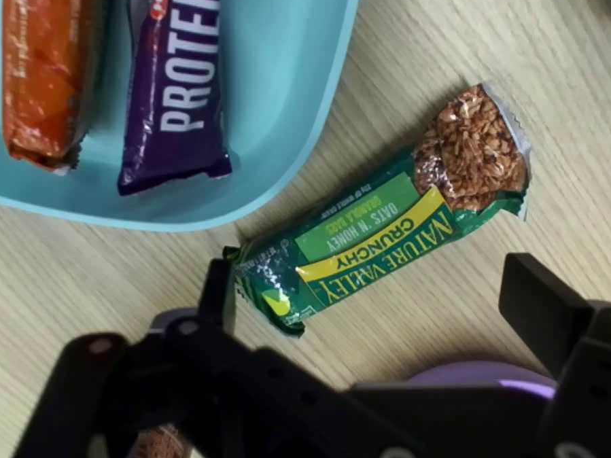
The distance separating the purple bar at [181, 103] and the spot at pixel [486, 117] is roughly 0.116m.
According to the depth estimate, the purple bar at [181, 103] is 0.169m from the camera.
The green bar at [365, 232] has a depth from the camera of 0.204m.
